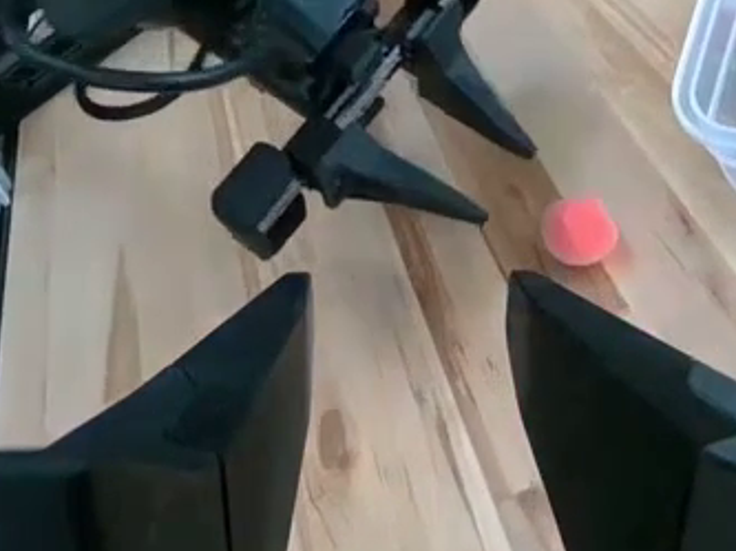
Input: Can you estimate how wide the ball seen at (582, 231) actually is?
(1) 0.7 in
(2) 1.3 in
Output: 2
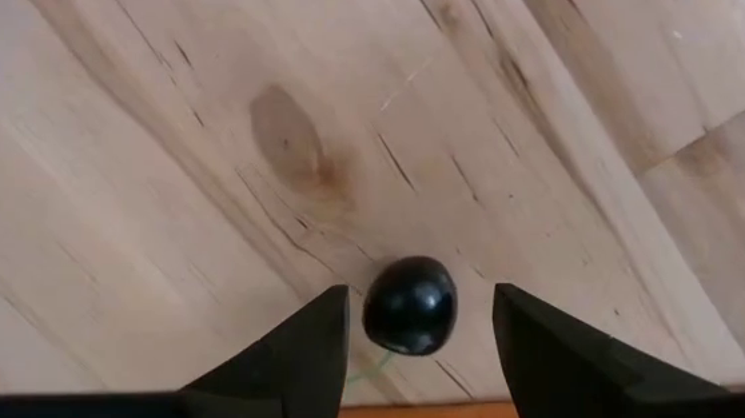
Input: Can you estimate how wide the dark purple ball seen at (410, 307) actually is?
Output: 1.0 in
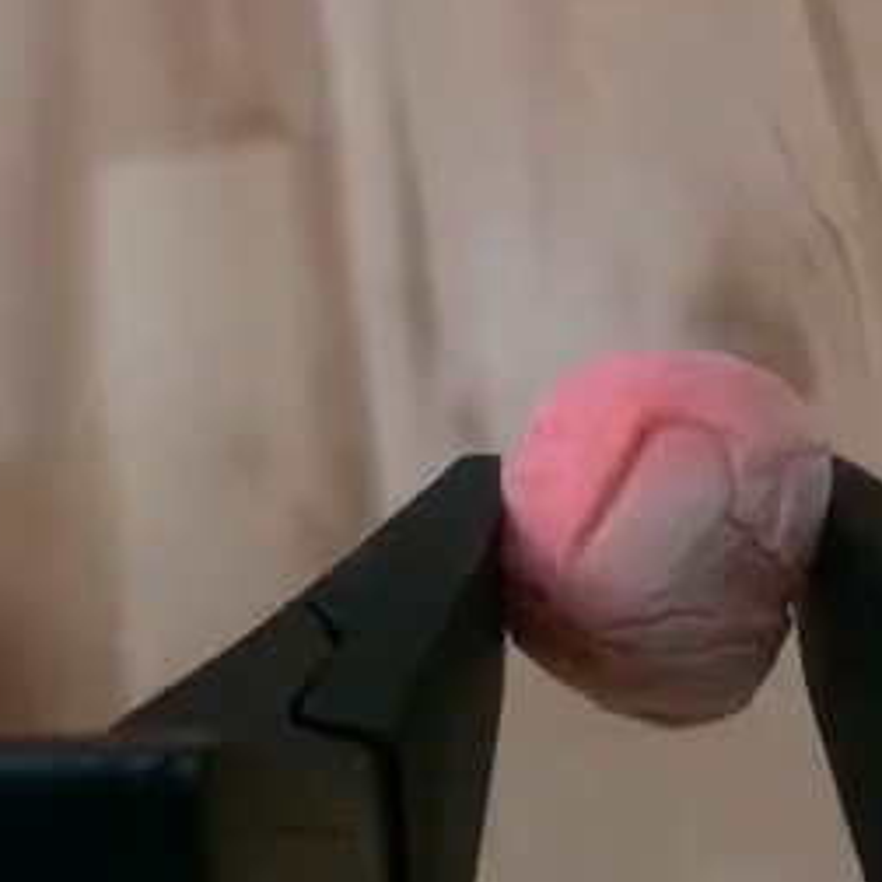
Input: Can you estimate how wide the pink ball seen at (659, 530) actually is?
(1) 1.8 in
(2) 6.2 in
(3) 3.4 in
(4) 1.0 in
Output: 4
